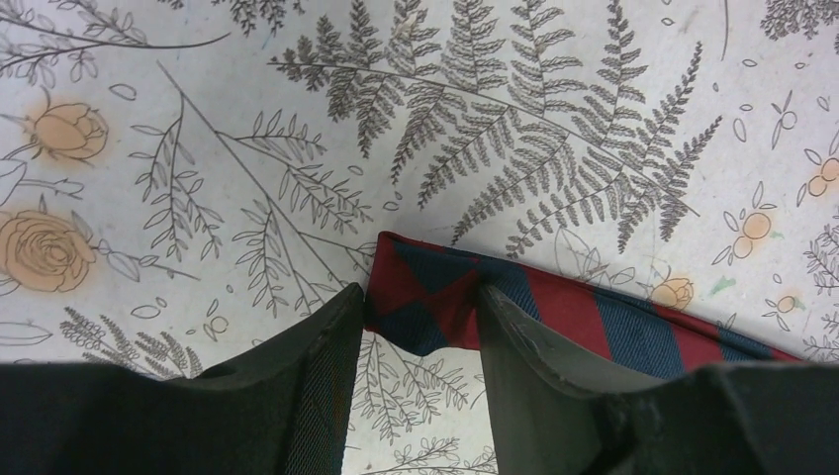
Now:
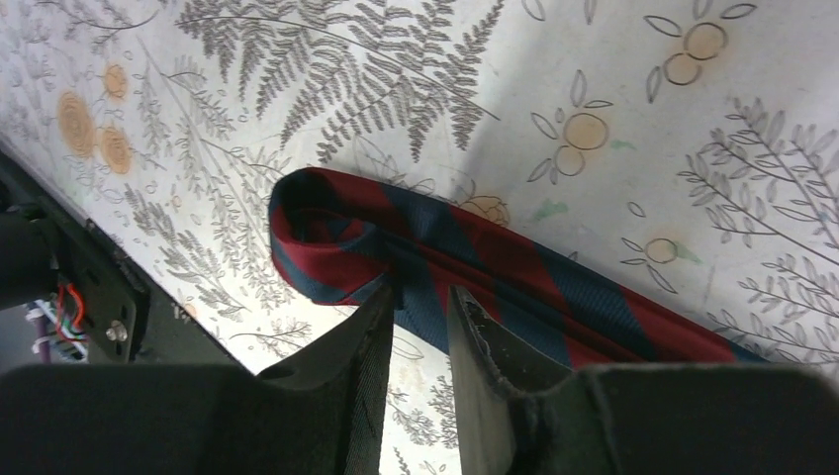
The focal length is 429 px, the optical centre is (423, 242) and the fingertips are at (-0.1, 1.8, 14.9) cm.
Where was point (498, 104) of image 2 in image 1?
[700, 203]
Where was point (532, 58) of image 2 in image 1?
[732, 169]
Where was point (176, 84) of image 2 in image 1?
[252, 150]
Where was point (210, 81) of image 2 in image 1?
[333, 153]
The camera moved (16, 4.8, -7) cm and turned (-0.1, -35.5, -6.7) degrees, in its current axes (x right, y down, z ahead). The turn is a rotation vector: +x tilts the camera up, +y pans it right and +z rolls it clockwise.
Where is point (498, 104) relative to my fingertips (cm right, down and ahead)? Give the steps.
Match in image 1: (700, 203)
Lens distortion: small
Without the rotation = (700, 203) rotated by (0.1, 35.5, 6.7) degrees = (1514, 256)
Shift in x = 1514 - 498 = 1016 px
Pixels from centre = 1514 - 423 = 1091 px
Depth = (focal length × move right - pixels from centre × move ahead) / shift = (429 × 16 - 1091 × (-7)) / 1016 = (6864 - (-7637)) / 1016 = 14501 / 1016 = 14.3 cm
Right of the camera = (x - centre x) × depth / focal length = (498 - 423) × 14.3 / 429 = 2.5 cm
Down from the camera = (y - centre y) × depth / focal length = (104 - 242) × 14.3 / 429 = -4.6 cm
From the fingertips = (right, down, depth) - fingertips = (2.5, -4.6, 14.3) - (-0.1, 1.8, 14.9) = (2.6, -6.4, -0.6) cm
Would the fingertips close on that exact spot? no
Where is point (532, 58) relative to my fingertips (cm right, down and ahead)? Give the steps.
Match in image 1: (732, 169)
Lens distortion: small
Without the rotation = (732, 169) rotated by (0.1, 35.5, 6.7) degrees = (1718, 180)
Shift in x = 1718 - 532 = 1186 px
Pixels from centre = 1718 - 423 = 1295 px
Depth = (focal length × move right - pixels from centre × move ahead) / shift = (429 × 16 - 1295 × (-7)) / 1186 = (6864 - (-9065)) / 1186 = 15929 / 1186 = 13.4 cm
Right of the camera = (x - centre x) × depth / focal length = (532 - 423) × 13.4 / 429 = 3.4 cm
Down from the camera = (y - centre y) × depth / focal length = (58 - 242) × 13.4 / 429 = -5.7 cm
From the fingertips = (right, down, depth) - fingertips = (3.4, -5.7, 13.4) - (-0.1, 1.8, 14.9) = (3.5, -7.5, -1.5) cm
Would the fingertips close on that exact spot? no
